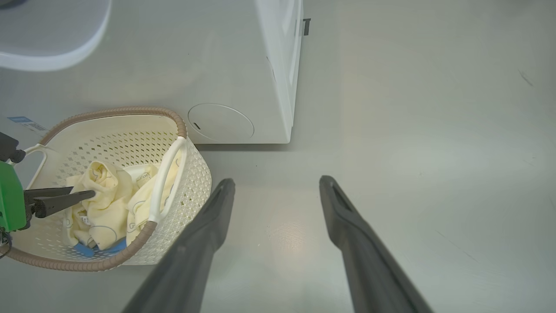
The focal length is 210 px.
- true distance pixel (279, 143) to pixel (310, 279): 8.4 in
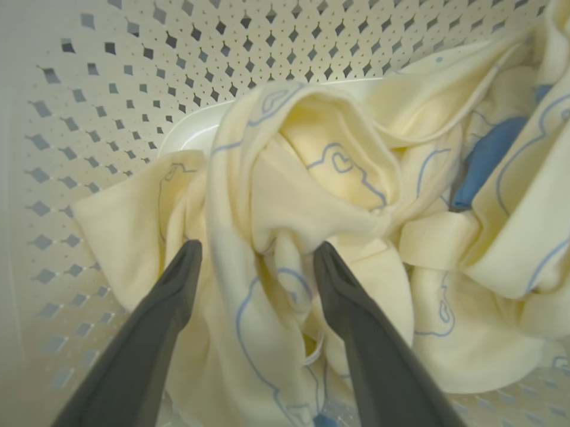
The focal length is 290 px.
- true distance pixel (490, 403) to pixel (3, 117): 9.3 in
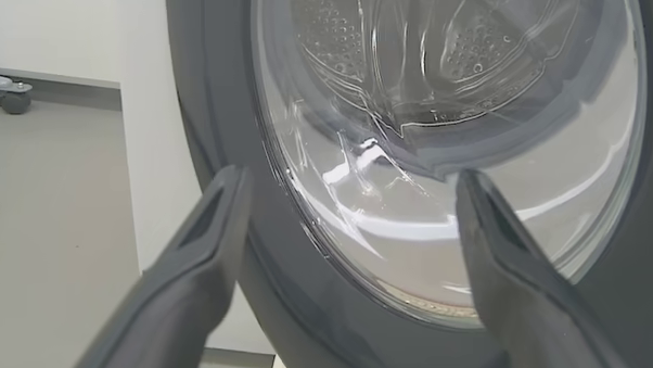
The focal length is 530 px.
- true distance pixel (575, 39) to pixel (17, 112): 45.7 in
